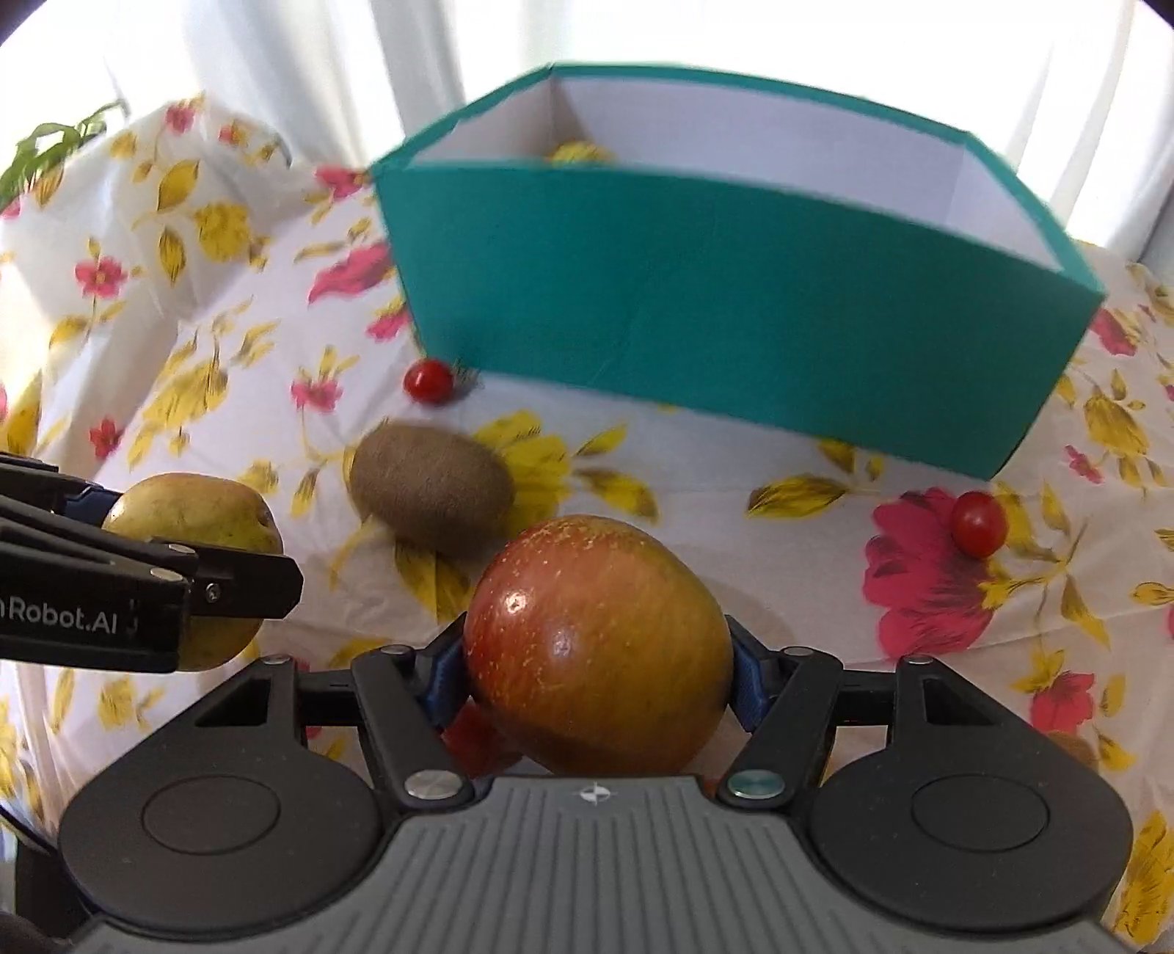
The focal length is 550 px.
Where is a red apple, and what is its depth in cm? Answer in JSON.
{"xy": [596, 650], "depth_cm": 9.2}
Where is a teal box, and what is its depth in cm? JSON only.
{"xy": [805, 260], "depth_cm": 16.0}
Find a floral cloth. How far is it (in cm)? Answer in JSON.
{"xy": [202, 303], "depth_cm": 32.5}
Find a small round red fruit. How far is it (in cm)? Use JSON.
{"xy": [976, 518], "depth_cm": 17.9}
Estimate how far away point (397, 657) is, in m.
0.094
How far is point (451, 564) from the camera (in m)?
0.198
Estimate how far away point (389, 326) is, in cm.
28.6
